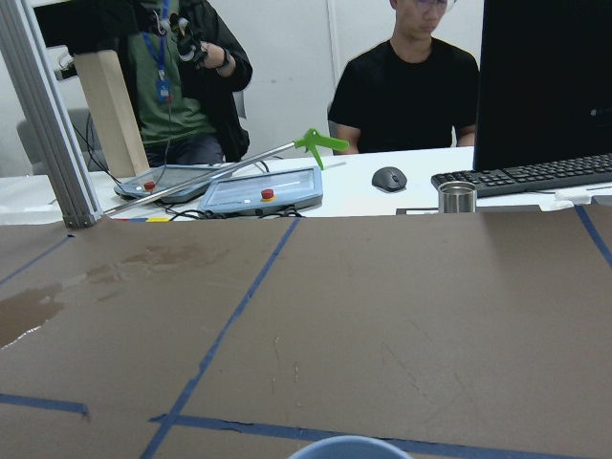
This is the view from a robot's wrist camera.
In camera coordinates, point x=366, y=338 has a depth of 42.0 cm.
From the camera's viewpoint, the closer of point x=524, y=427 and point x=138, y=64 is point x=524, y=427.
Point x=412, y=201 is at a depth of 96.7 cm.
